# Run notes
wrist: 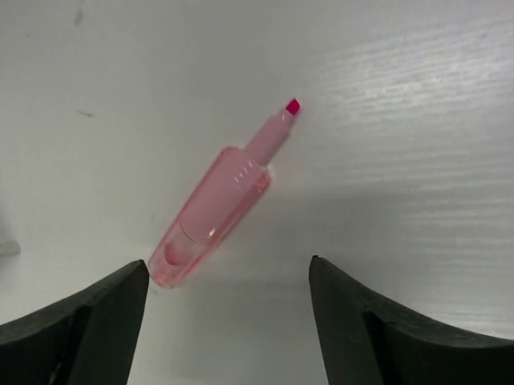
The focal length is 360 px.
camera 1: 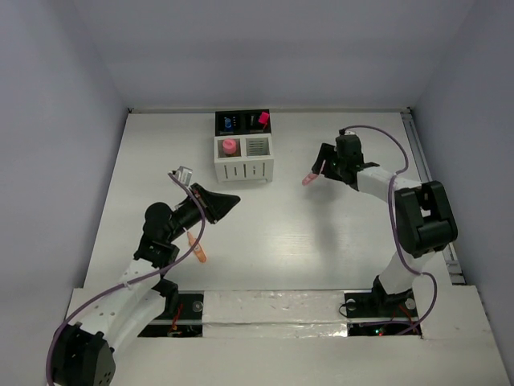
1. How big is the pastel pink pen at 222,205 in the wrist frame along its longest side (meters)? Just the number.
0.123
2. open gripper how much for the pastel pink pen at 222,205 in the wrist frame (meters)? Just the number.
0.027
